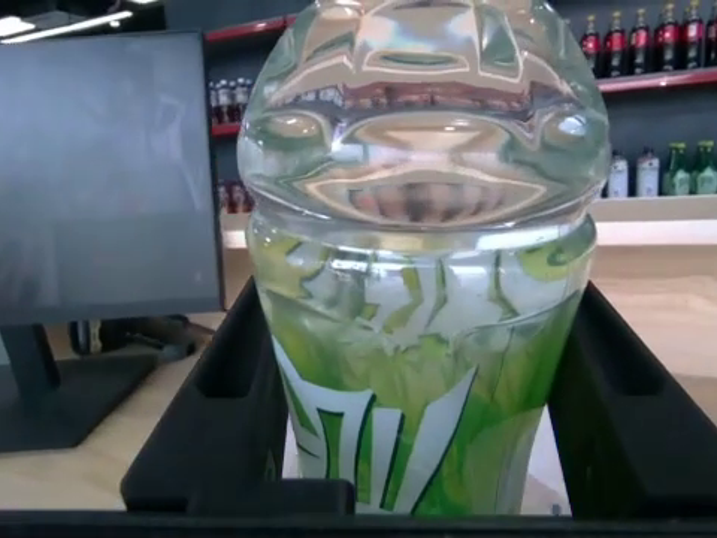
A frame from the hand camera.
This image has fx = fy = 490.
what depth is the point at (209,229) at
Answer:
Close to 481 mm.
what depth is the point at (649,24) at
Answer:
Close to 1472 mm.
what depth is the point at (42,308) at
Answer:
Close to 506 mm.
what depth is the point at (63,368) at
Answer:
Close to 612 mm.
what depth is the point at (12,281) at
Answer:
Close to 511 mm.
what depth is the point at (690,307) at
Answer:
Close to 450 mm.
